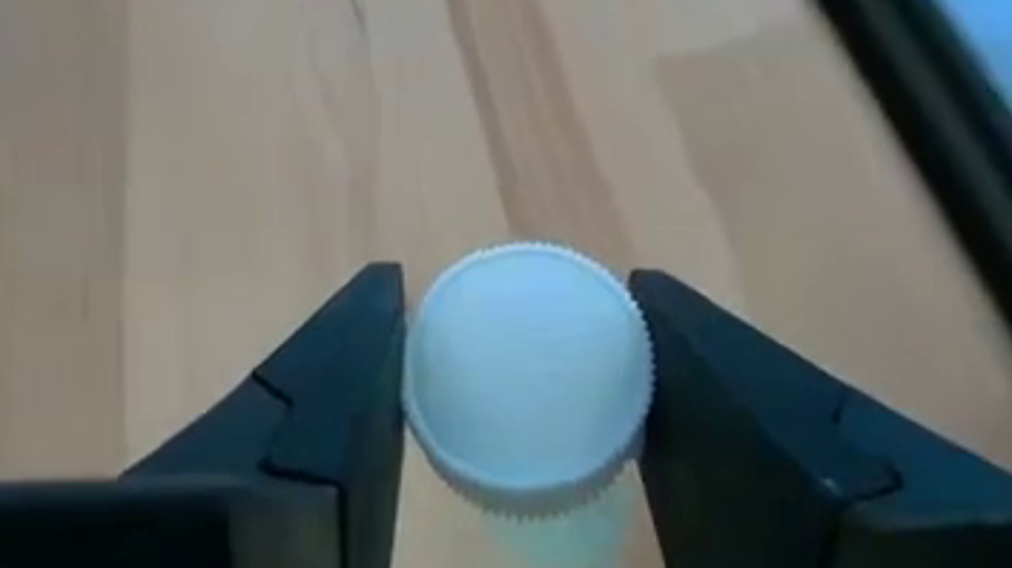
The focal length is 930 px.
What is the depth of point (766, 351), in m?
0.081
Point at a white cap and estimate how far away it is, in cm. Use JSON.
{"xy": [528, 348], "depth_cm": 9.6}
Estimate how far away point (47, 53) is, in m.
0.274
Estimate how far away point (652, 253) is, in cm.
21.4
